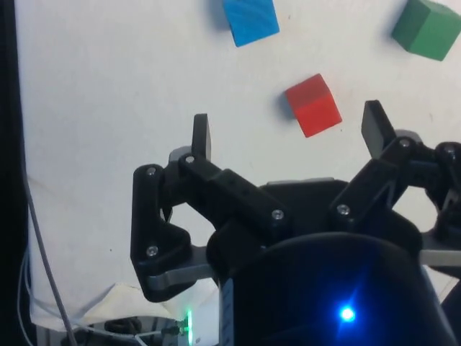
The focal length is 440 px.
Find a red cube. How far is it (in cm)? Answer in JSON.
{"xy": [313, 106], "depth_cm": 52.9}
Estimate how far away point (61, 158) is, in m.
0.60
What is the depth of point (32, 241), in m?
0.70
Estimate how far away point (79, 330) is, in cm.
85.4
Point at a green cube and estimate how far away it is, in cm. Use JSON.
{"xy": [426, 27], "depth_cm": 48.3}
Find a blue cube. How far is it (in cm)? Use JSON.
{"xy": [250, 19], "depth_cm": 45.1}
